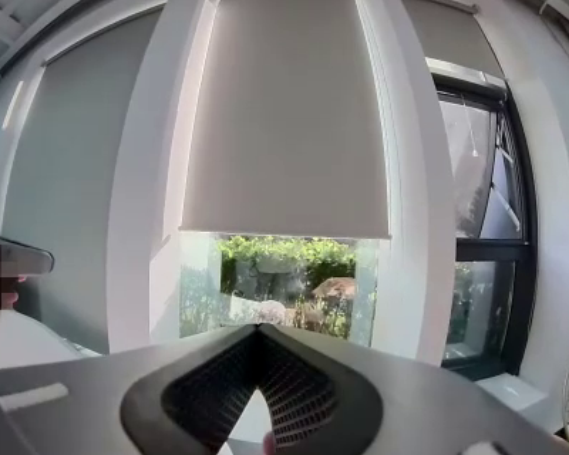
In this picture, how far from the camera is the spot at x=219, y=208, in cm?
75.6 cm
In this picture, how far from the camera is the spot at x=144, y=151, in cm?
62.0 cm
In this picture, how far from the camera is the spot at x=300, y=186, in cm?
74.4 cm
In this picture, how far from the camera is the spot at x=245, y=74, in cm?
77.9 cm
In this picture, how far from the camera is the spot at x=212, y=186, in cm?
76.1 cm
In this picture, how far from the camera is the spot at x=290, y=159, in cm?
74.9 cm
